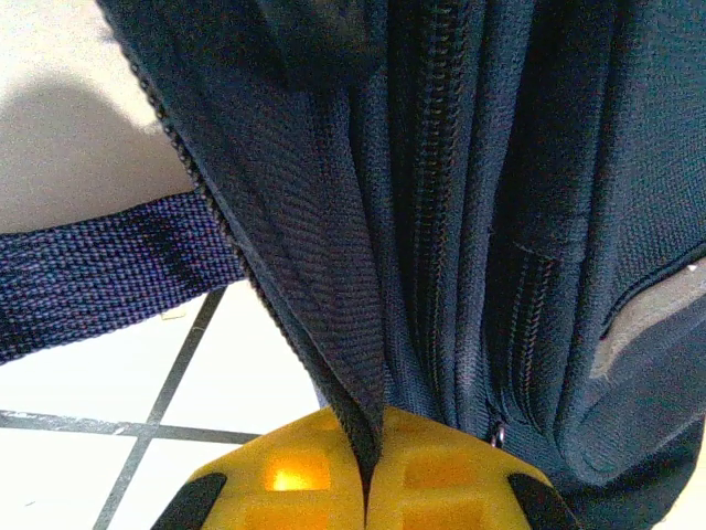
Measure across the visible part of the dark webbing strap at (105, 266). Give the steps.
Physical size ≈ 2.4 cm
Endpoints: (92, 220), (123, 327)
Size in the image = √((123 - 92)² + (327 - 220)²) = 111 px
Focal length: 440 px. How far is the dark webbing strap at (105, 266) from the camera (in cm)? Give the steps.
Depth = focal length × physical size / size in the image = 440 × 2.4 / 111 = 9.5 cm
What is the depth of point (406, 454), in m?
0.07
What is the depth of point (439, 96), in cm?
7.7
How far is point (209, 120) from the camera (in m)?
0.05
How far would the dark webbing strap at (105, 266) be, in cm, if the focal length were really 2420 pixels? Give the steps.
Depth = focal length × physical size / size in the image = 2420 × 2.4 / 111 = 52.3 cm
